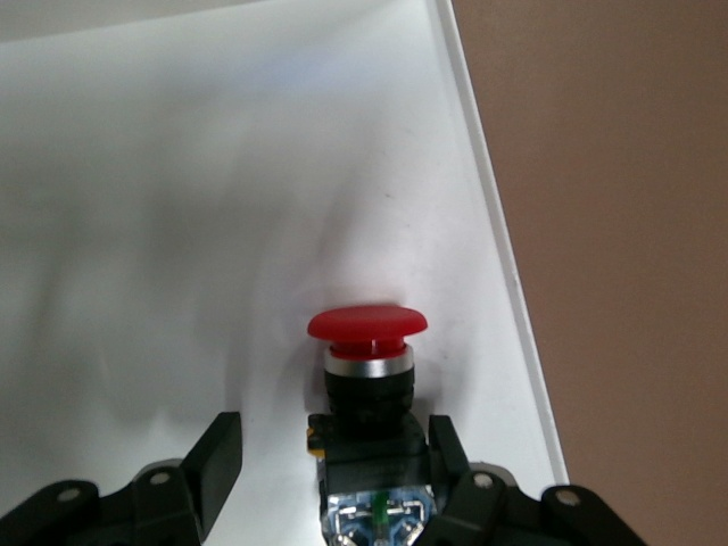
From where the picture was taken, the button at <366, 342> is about 15 cm away.
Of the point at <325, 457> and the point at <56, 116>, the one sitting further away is the point at <56, 116>.
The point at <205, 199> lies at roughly 17 cm from the camera.
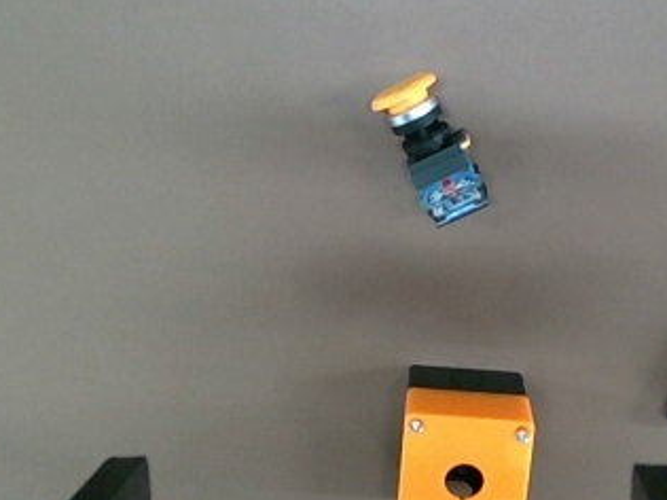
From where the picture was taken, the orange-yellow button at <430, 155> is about 44 cm away.
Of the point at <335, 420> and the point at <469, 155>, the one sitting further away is the point at <335, 420>.
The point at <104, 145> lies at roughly 49 cm from the camera.
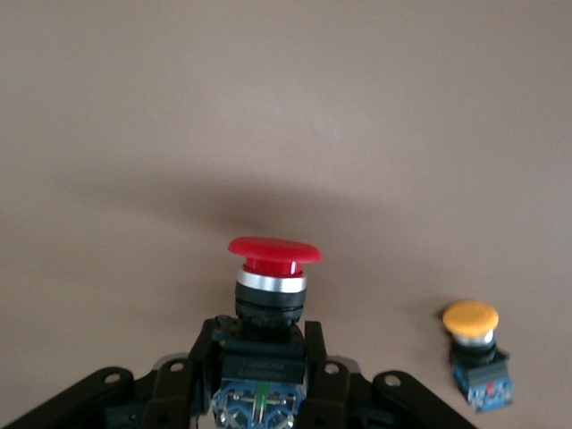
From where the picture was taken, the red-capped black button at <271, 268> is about 15 cm away.
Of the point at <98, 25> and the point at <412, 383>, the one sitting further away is the point at <98, 25>.
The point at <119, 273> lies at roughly 28 cm from the camera.
